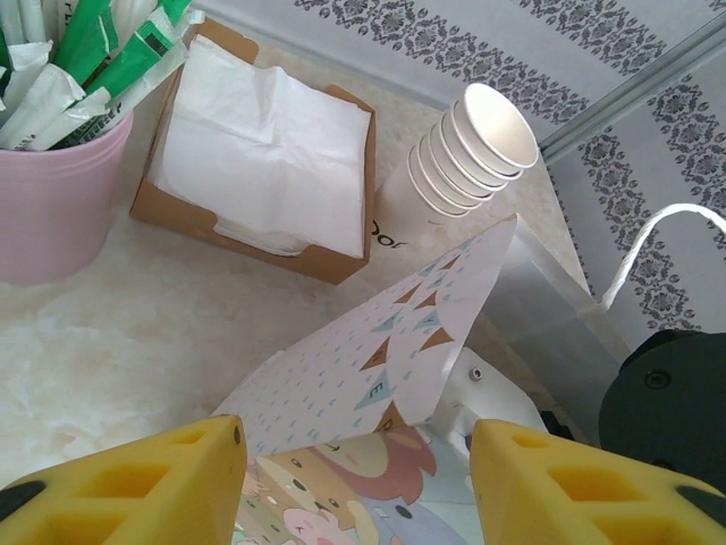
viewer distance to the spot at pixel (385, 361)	16 centimetres
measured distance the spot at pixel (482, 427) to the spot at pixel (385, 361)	8 centimetres
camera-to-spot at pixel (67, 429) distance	30 centimetres
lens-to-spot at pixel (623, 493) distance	7 centimetres
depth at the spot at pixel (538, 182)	80 centimetres
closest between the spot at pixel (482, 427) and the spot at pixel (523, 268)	The spot at pixel (482, 427)
